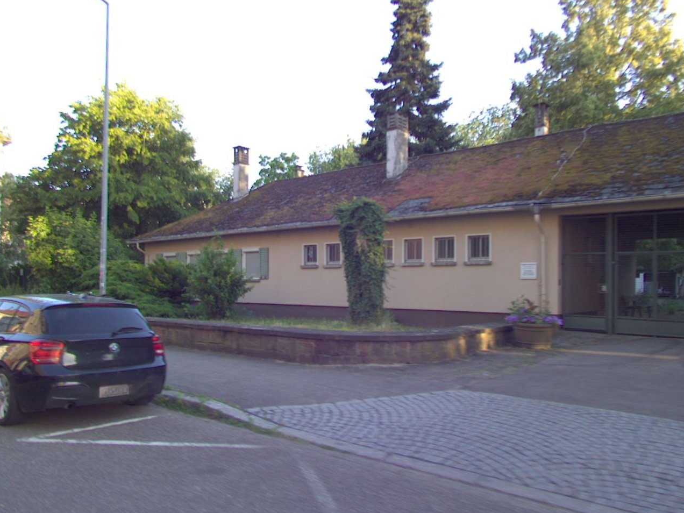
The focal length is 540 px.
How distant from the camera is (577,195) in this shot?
13.3 meters

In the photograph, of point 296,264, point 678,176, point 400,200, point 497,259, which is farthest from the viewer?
point 296,264

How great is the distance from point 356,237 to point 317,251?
15.8 feet

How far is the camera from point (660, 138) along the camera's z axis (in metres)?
15.0

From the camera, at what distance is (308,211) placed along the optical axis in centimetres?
2006

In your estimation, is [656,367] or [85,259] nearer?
[656,367]

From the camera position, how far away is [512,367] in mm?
8680

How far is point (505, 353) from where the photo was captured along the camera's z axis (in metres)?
9.94

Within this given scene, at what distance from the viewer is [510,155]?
59.1ft

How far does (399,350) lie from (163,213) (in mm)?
25436

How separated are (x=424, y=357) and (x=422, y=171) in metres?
12.0

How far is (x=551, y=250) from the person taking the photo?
14.0 m

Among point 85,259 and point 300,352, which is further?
point 85,259

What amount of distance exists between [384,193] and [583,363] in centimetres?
1100

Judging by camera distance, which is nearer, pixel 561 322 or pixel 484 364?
pixel 484 364

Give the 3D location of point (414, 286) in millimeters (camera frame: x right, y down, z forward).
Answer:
(2237, 889, 16522)

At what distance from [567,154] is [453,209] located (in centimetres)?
393

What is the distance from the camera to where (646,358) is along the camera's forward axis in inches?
367

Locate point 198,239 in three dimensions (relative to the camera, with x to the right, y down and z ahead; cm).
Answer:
(-635, -72, 2354)

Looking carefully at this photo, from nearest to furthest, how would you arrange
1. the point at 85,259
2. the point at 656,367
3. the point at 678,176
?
the point at 656,367
the point at 678,176
the point at 85,259

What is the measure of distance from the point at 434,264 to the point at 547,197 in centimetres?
374

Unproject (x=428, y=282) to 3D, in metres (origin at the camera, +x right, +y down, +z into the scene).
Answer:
(2.59, 0.77, 16.23)

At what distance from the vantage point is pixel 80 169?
2986 cm
